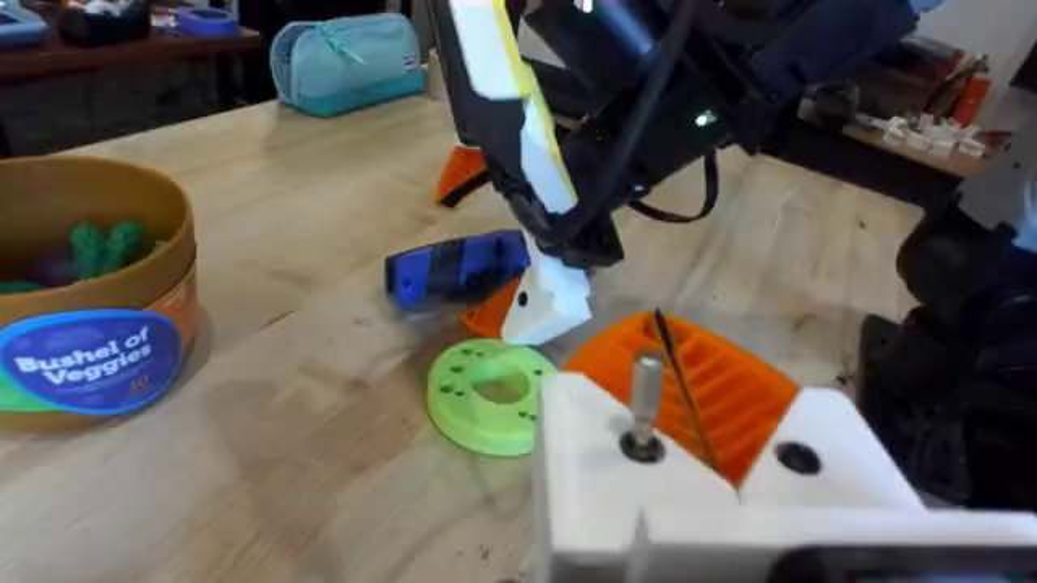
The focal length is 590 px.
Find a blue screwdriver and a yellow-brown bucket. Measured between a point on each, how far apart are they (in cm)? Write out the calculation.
Blue screwdriver: at (459, 266), depth: about 44.5 cm
Yellow-brown bucket: at (98, 300), depth: about 27.8 cm
Difference across the image: about 15.7 cm
Depth difference = 44.5 - 27.8 = 16.7 cm
Distance = sqrt(difference across the image^2 + depth difference^2) = sqrt(15.7^2 + 16.7^2) = 22.9 cm
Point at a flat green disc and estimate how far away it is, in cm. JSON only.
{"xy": [491, 394], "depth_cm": 38.3}
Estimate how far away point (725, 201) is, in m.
0.729
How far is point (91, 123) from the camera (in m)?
2.170
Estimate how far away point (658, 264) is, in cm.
57.3
